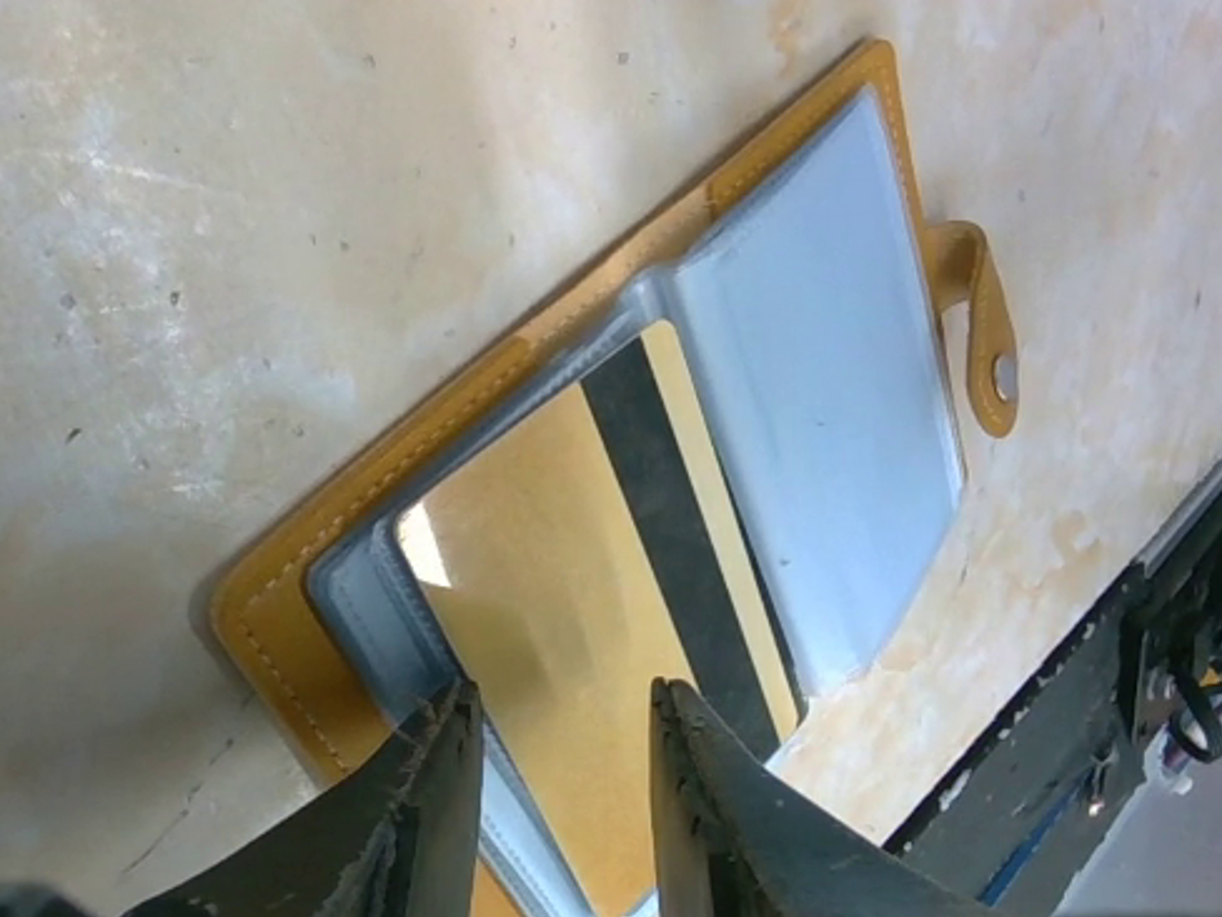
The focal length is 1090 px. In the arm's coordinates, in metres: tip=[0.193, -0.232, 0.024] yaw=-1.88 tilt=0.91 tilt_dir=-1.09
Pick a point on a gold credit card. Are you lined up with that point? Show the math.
Gold credit card: at (574, 547)
Where the gripper would land if lowered straight down: (519, 689)
Offset right in the picture ≈ 0.010 m
Offset up in the picture ≈ 0.019 m
Picture right, in the arm's axes = (cos(yaw), sin(yaw)) = (cos(-1.88), sin(-1.88)) = (-0.304, -0.953)
Picture up, in the arm's axes = (-sin(yaw), cos(yaw)) = (0.953, -0.304)
Move = offset right · picture right + offset up · picture up = 0.010 · (-0.304, -0.953) + 0.019 · (0.953, -0.304) = (0.015, -0.015) m
Target = tip + move = (0.193, -0.232) + (0.015, -0.015) = (0.208, -0.247) m
Distance to move = √(0.015² + (-0.015)²) = 0.021 m
Lined up (within 0.02 m)? 0.021 ≥ 0.02, so no
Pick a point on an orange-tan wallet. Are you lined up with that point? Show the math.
Orange-tan wallet: at (294, 665)
Where the gripper would land if lowered straight down: (519, 689)
Offset right in the picture ≈ -0.032 m
Offset up in the picture ≈ 0.010 m
Picture right, in the arm's axes = (cos(yaw), sin(yaw)) = (cos(-1.88), sin(-1.88)) = (-0.304, -0.953)
Picture up, in the arm's axes = (-sin(yaw), cos(yaw)) = (0.953, -0.304)
Move = offset right · picture right + offset up · picture up = -0.032 · (-0.304, -0.953) + 0.010 · (0.953, -0.304) = (0.019, 0.027) m
Target = tip + move = (0.193, -0.232) + (0.019, 0.027) = (0.212, -0.205) m
Distance to move = √(0.019² + 0.027²) = 0.033 m
Lined up (within 0.02 m)? 0.033 ≥ 0.02, so no
